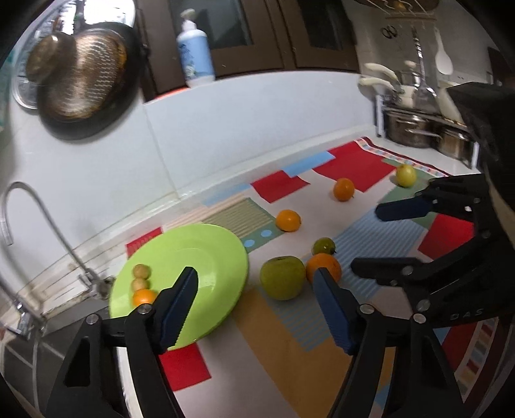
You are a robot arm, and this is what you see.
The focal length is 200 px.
> For a time-of-flight sensor at the lens, would the smaller orange fruit near (288, 221) or the green apple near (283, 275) return its echo later? Answer the smaller orange fruit near (288, 221) or the green apple. Format: JSON
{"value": "the smaller orange fruit"}
> Flicking between left and right images of a stereo camera here, which would appear to jump less: the green apple or the smaller orange fruit near (288, 221)? Format: JSON
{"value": "the smaller orange fruit"}
